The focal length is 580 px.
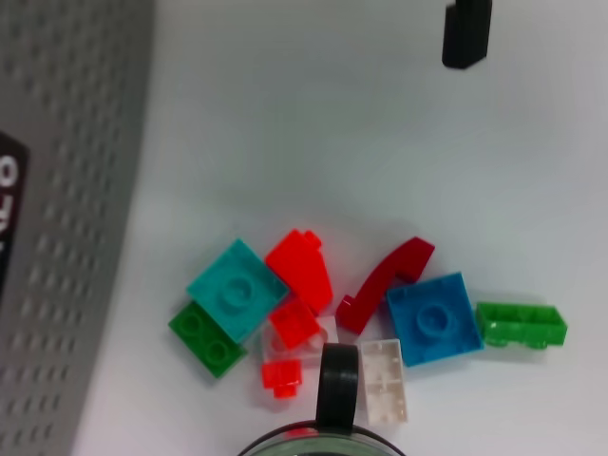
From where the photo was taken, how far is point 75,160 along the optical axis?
195 millimetres

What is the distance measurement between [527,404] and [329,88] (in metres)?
0.16

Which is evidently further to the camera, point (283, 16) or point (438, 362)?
point (283, 16)

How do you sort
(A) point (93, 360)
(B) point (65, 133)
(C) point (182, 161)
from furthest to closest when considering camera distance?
(C) point (182, 161), (A) point (93, 360), (B) point (65, 133)

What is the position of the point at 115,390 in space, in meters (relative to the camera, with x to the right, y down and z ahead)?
(-0.076, 0.067, 0.243)

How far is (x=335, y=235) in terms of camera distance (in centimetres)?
25.2

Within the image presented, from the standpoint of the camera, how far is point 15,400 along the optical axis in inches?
7.09

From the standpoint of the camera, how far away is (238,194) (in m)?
0.26

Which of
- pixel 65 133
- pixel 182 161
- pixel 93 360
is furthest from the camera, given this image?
pixel 182 161

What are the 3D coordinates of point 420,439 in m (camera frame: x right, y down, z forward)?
(0.049, 0.083, 0.234)

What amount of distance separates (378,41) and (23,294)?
0.610 ft

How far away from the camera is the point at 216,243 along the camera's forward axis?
0.832ft

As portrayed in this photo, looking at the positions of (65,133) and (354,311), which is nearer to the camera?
(65,133)

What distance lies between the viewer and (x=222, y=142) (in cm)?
26.3

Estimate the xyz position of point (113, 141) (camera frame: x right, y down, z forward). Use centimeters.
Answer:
(-7.0, -3.5, 22.3)

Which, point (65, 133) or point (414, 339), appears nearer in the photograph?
point (65, 133)

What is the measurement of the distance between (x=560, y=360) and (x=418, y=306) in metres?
0.06

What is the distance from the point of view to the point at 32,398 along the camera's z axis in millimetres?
190

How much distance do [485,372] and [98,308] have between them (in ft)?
0.52

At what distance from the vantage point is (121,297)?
25.1 cm

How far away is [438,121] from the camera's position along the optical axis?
26.0cm

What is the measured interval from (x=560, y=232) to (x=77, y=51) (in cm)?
20.0

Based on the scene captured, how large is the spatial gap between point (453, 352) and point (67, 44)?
0.587ft
